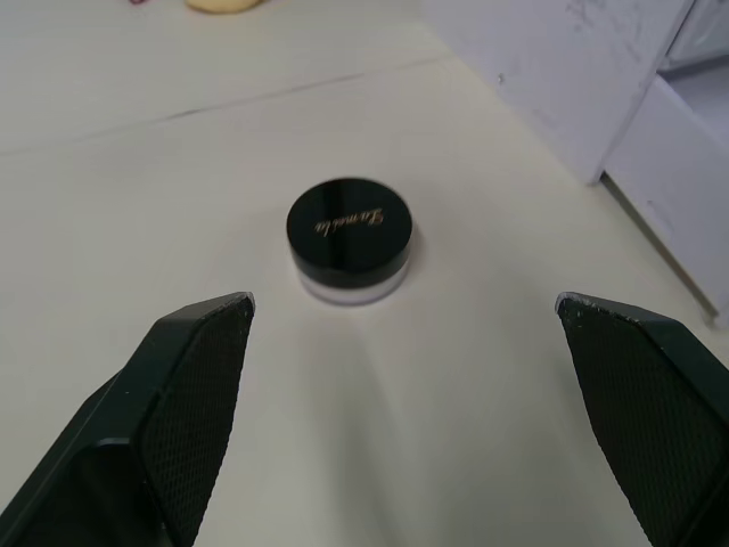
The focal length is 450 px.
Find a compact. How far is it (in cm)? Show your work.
Pixel: (350, 225)
Endpoints: (337, 179), (368, 303)
Span in the image = √((368 - 337)² + (303 - 179)²) = 128 px
Actual span ≈ 5.7 cm
Distance = focal length × actual span / span in the image = 450 × 5.7 / 128 = 20.0 cm
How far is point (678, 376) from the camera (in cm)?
6.4
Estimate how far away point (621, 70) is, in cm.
18.8
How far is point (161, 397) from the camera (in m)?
0.060
